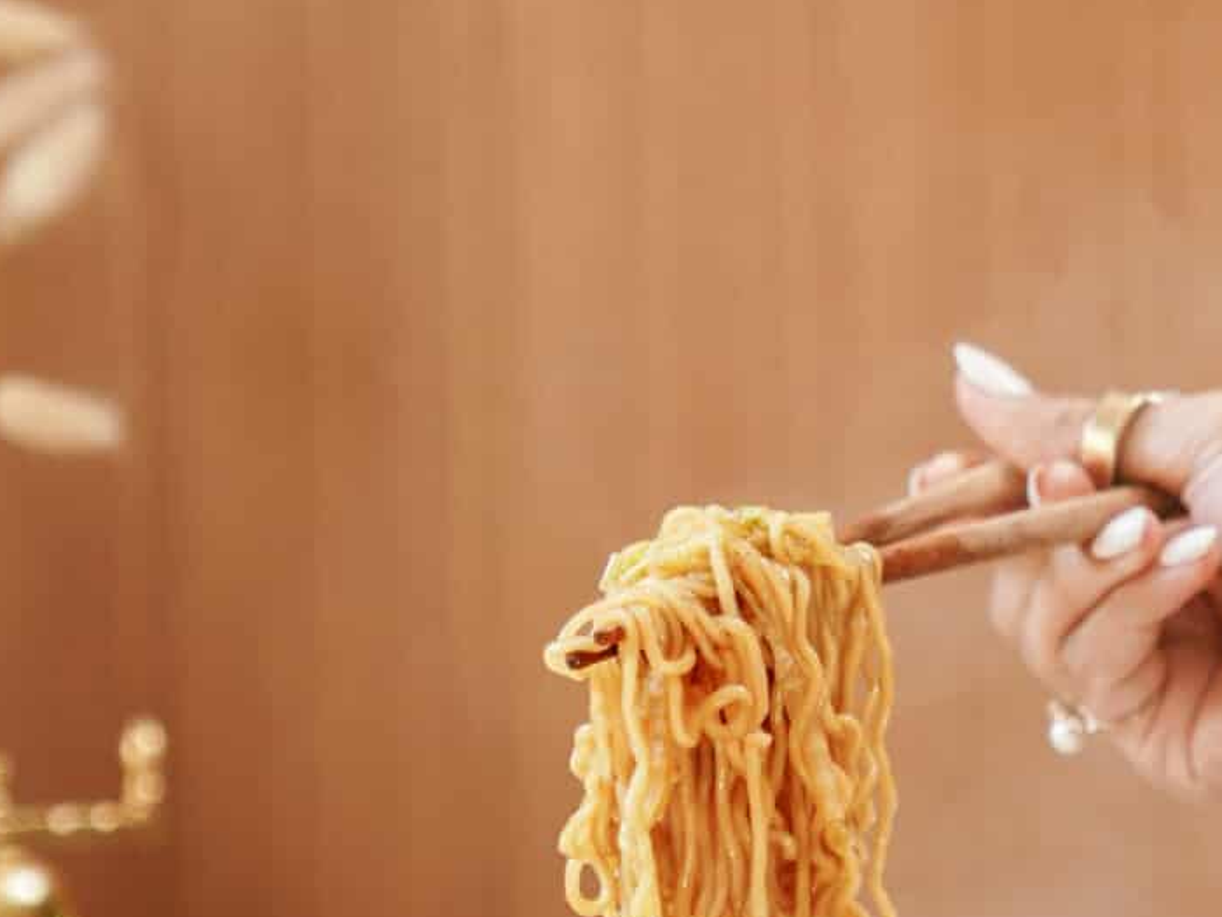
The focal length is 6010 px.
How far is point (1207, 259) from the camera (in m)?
1.739
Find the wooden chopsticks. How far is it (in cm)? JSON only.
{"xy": [971, 530], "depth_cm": 136.1}
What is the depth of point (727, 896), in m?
1.294
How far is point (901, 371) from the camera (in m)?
1.758
